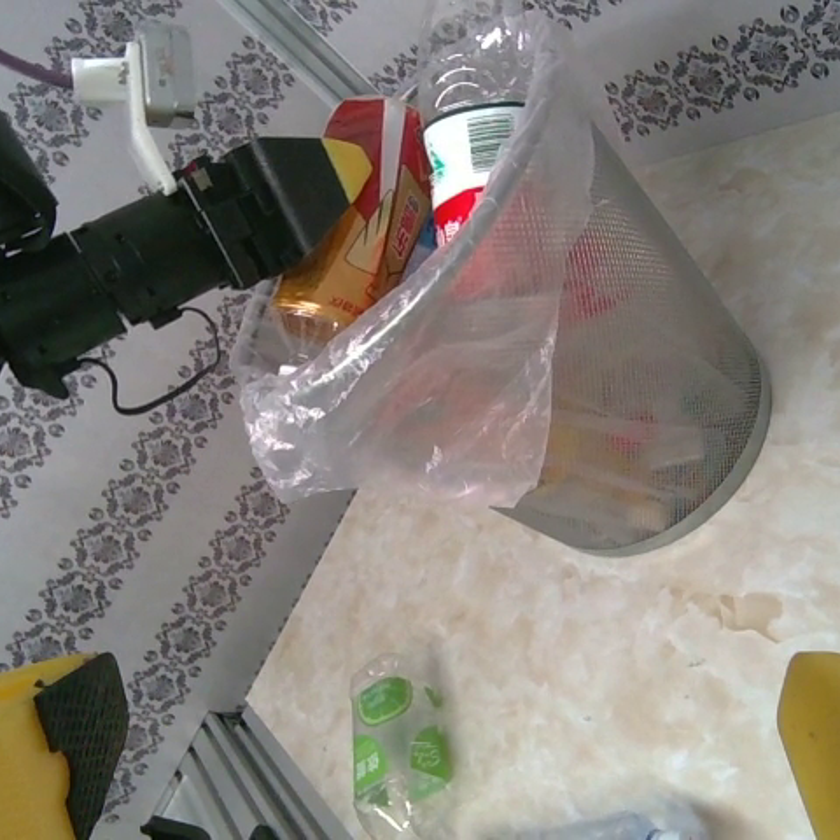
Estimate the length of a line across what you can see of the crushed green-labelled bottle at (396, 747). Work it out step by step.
Physical size: about 7.1 cm
Edge pixels: (354, 748), (449, 746)
Size in the image = sqrt((449 - 354)^2 + (748 - 746)^2) = 95 px
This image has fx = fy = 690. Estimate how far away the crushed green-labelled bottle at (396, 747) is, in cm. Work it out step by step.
Depth = focal length * physical size / size in the image = 690 * 7.1 / 95 = 51.6 cm
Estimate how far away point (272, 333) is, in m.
0.394
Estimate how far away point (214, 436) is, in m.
0.799
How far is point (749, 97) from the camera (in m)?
0.596
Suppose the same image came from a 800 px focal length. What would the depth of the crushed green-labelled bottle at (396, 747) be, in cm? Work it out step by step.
Depth = focal length * physical size / size in the image = 800 * 7.1 / 95 = 59.8 cm
